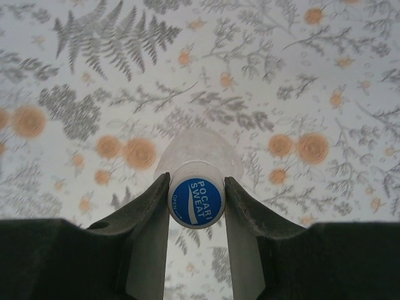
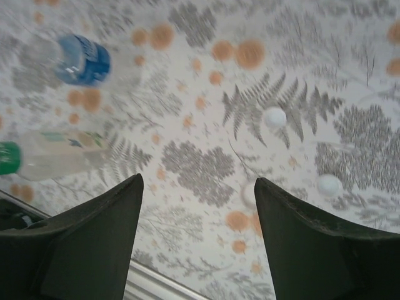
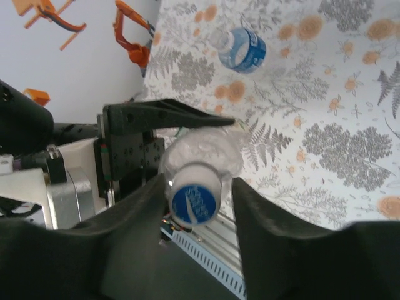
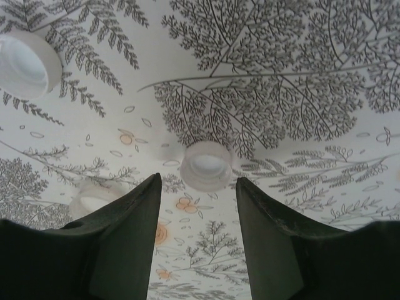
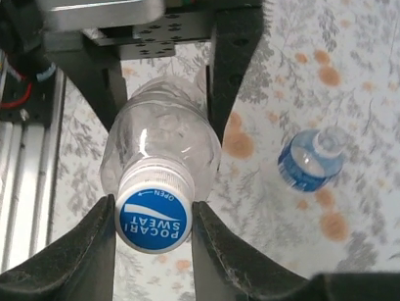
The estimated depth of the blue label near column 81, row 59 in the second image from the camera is 30.1 centimetres.
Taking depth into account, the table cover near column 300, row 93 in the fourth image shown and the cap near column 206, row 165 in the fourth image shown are 6.5 centimetres apart.
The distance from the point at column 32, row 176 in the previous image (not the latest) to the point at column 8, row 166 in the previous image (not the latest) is 1.6 centimetres.
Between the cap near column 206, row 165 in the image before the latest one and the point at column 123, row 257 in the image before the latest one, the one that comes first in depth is the point at column 123, row 257 in the image before the latest one.
